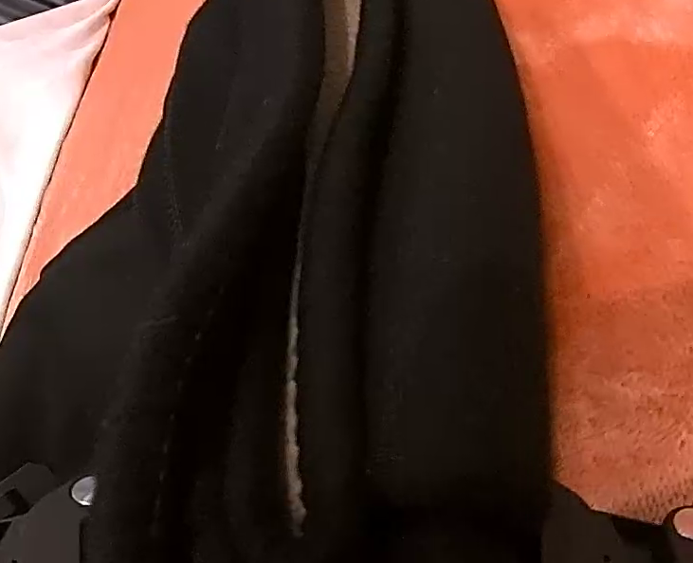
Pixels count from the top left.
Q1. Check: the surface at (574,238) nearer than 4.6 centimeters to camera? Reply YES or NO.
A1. NO

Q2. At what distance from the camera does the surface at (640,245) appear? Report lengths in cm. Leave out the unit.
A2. 10.1

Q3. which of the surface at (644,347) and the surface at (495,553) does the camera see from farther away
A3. surface at (644,347)

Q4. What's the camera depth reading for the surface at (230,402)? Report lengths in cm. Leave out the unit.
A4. 8.4

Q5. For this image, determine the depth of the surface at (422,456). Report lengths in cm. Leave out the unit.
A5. 7.8

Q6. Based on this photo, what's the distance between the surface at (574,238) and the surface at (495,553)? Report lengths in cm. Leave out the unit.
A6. 6.6

